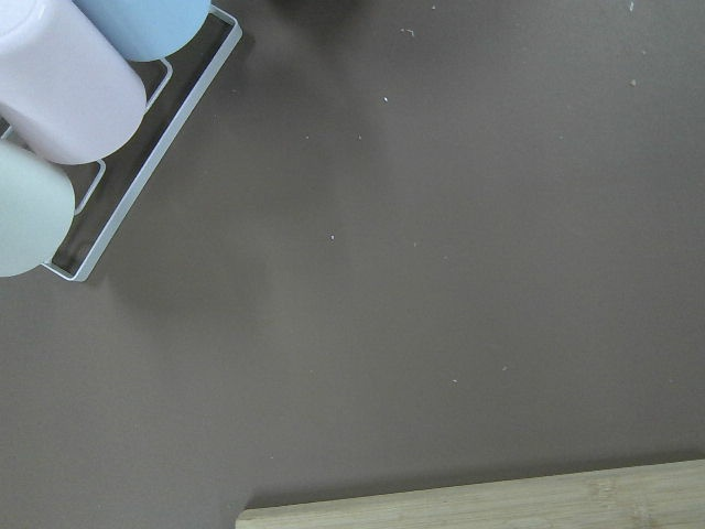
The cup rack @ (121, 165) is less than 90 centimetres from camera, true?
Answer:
yes
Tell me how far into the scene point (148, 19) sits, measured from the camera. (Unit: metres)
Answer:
about 0.281 metres
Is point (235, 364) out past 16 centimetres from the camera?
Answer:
yes
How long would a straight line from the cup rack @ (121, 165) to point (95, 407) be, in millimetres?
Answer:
about 180 millimetres
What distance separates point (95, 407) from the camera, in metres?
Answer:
about 0.375 metres
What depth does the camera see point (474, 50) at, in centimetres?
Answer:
about 38.6 centimetres
